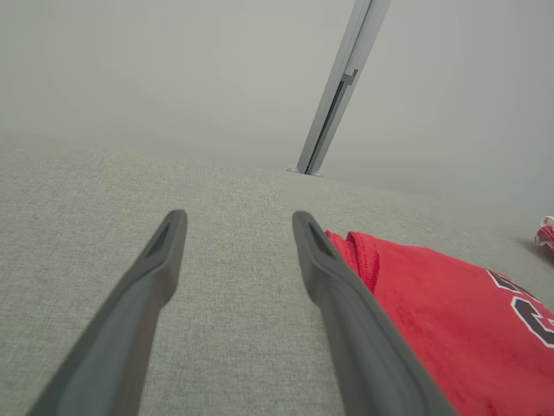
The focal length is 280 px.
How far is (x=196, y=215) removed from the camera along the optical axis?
0.910 ft

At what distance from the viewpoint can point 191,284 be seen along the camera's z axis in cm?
20.8

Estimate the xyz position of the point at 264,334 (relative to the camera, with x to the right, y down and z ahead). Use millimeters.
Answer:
(-8, 85, 194)

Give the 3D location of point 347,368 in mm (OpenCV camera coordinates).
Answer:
(16, 35, 64)

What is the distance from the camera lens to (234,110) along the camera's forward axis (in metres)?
0.66

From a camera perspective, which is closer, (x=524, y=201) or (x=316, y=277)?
(x=316, y=277)

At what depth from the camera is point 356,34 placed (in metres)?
0.60

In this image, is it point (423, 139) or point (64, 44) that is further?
point (423, 139)

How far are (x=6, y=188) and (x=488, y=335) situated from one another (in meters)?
0.42

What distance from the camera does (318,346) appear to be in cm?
20.0

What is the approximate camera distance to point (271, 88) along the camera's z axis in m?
0.64

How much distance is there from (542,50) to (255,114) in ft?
2.24

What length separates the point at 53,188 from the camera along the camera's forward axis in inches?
10.10

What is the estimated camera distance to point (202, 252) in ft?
0.78

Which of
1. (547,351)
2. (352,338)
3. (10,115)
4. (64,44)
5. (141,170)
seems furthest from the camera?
(10,115)

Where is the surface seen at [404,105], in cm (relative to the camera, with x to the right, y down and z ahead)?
(31.2, -25.2, 70.7)

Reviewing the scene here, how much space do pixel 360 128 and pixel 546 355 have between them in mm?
609

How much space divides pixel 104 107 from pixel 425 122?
0.78 metres

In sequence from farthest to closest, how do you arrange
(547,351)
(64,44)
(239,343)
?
(64,44) > (547,351) > (239,343)

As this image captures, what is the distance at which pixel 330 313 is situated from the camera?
0.07 meters

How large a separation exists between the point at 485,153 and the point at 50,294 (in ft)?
3.25

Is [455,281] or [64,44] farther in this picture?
[64,44]

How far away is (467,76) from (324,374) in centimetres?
77.4
